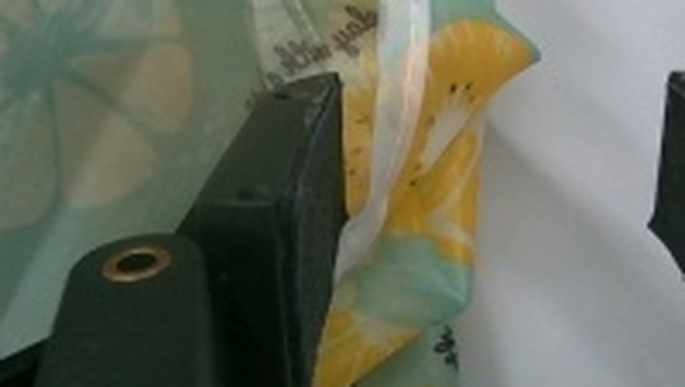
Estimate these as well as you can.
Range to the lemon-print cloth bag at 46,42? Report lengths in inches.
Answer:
3.8 in
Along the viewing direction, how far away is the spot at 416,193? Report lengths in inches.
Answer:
4.2 in
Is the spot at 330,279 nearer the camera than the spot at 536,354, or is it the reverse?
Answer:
the spot at 330,279
